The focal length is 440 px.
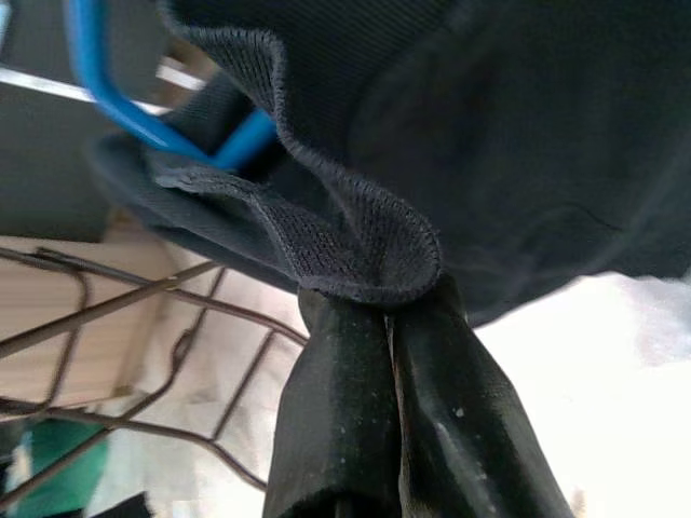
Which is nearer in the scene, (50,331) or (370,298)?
(370,298)

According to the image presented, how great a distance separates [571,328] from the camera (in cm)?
68.4

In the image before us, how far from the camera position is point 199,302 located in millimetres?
816

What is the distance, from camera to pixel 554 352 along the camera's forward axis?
699 mm

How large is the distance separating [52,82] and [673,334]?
93.9 centimetres

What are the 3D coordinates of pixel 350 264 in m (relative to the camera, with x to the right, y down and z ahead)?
(0.000, 0.001, 0.075)

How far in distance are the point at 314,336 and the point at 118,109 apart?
91 millimetres

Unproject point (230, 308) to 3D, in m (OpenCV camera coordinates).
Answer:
(-0.227, 0.094, 0.843)

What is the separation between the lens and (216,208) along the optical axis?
0.353 feet

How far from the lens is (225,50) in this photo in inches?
2.86

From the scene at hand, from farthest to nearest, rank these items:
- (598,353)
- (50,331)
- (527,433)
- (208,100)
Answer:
(598,353), (50,331), (208,100), (527,433)

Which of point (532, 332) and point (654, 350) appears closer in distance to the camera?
point (654, 350)

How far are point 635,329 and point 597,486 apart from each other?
24.0 centimetres

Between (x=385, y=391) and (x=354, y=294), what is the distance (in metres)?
0.016

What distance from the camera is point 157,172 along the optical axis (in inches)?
4.41

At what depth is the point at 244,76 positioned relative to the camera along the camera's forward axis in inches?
3.09

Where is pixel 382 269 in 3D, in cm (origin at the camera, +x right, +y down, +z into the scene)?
(0.6, 0.2, 7.4)

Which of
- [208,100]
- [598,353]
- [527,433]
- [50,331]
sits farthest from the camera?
[598,353]

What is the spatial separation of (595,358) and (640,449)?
132 mm

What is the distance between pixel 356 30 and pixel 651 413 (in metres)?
0.720

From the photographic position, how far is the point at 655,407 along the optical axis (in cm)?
60.8

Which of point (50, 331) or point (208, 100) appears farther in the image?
point (50, 331)

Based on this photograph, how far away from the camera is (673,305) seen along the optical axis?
0.604m
